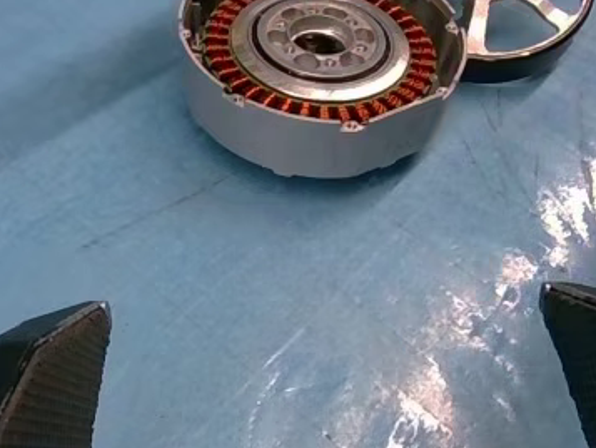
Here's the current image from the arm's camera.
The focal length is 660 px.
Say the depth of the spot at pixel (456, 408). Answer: 16.5 centimeters
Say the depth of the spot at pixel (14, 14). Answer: 22.8 centimeters
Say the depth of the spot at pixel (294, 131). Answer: 17.4 centimeters
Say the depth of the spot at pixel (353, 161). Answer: 18.6 centimeters
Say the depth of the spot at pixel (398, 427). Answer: 16.0 centimeters
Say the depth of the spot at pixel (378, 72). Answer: 19.6 centimeters
